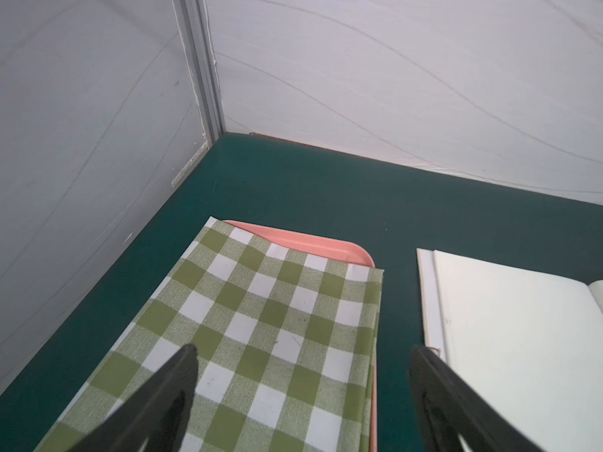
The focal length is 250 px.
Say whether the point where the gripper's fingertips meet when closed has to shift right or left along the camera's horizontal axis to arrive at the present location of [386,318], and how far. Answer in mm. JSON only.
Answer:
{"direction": "right", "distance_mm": 88}

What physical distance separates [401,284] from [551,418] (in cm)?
15.2

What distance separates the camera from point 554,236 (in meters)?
0.35

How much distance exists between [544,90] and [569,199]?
0.20m

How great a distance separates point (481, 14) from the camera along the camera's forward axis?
0.28 meters

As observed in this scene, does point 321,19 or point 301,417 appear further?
point 321,19

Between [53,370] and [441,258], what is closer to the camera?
[53,370]

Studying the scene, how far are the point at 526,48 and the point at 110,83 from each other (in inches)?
19.62

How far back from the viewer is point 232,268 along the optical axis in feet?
0.95

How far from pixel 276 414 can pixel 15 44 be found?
14.18 inches

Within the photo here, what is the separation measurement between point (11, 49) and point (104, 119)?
0.305 feet

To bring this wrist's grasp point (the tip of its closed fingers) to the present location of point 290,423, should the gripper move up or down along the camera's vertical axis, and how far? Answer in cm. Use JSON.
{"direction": "down", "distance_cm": 9.7}

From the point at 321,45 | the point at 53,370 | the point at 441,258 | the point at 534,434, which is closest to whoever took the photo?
the point at 534,434

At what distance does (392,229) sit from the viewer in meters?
0.35

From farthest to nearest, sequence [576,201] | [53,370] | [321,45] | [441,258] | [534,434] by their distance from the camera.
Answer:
[576,201], [321,45], [441,258], [53,370], [534,434]

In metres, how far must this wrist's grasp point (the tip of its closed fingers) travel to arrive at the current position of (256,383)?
0.15

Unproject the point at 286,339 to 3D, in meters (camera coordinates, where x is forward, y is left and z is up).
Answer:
(0.240, 0.013, -0.100)

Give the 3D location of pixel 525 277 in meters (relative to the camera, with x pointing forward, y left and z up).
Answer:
(0.300, -0.271, -0.058)

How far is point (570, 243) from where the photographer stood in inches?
13.51

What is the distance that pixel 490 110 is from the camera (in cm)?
34.5

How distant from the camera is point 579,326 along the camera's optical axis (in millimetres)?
260

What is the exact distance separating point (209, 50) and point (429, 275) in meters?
0.44

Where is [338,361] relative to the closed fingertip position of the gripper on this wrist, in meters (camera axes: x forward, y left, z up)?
(0.131, -0.031, -0.065)

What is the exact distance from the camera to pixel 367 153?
446mm

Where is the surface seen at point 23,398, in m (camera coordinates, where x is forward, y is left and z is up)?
(0.217, 0.231, -0.134)

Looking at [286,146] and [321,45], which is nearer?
[321,45]

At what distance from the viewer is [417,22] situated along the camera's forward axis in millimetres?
310
